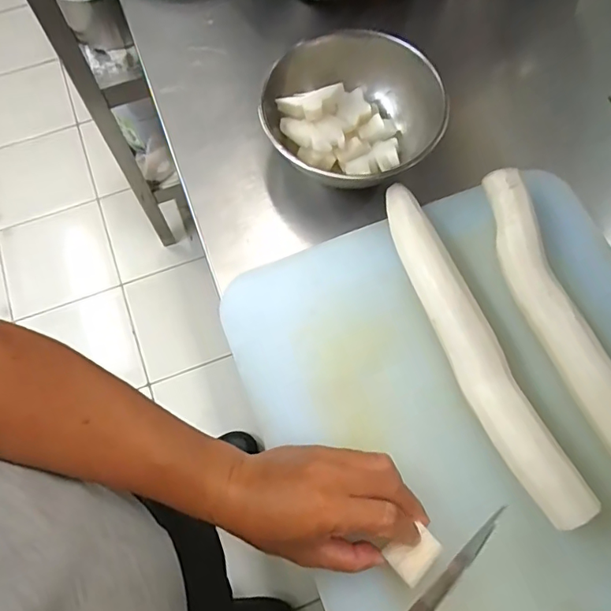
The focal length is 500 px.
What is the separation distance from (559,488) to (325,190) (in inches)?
13.12

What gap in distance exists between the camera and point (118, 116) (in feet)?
3.945

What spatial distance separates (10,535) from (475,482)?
12.14 inches

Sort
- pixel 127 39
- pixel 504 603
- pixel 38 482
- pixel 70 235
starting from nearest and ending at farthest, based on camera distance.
pixel 38 482
pixel 504 603
pixel 127 39
pixel 70 235

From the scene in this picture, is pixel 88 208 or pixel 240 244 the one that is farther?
pixel 88 208

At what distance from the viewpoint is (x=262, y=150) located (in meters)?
0.521

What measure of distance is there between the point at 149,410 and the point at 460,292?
0.822 feet

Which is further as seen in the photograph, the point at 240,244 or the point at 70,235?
the point at 70,235

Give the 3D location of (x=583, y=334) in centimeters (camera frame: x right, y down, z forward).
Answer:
(21.5, 2.2, 38.6)

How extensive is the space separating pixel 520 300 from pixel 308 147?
24.0cm

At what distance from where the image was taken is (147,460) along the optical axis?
1.050 ft

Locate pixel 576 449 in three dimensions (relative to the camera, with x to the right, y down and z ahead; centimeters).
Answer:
(21.4, 11.4, 39.4)

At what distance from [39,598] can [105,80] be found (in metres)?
0.972

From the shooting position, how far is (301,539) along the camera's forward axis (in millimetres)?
316

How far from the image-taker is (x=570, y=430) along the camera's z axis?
0.398m

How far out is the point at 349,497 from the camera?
1.049ft

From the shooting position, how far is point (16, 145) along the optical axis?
1672 mm

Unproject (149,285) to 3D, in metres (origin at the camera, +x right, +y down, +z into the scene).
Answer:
(-0.455, -0.058, 1.448)

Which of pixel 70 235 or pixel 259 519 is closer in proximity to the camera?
pixel 259 519

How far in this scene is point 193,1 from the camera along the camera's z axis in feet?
1.974

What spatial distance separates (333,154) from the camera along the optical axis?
19.26 inches

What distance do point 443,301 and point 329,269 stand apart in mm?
98

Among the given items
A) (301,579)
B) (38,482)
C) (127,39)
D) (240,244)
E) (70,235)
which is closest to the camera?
(38,482)
